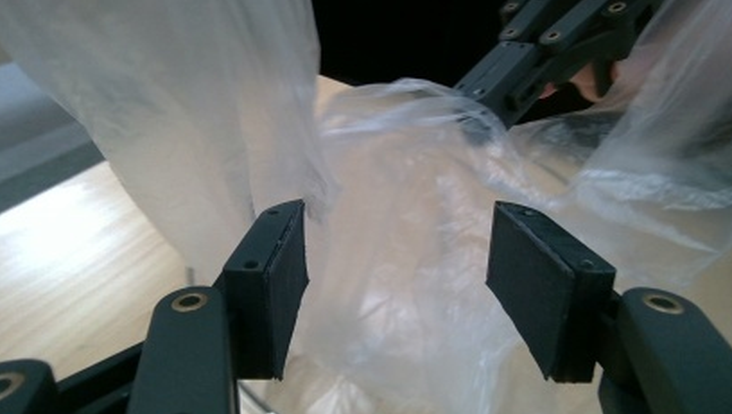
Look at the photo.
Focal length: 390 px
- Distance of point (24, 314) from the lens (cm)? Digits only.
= 27.2
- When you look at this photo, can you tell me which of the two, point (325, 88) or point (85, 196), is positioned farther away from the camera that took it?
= point (325, 88)
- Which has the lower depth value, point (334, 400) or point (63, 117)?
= point (334, 400)
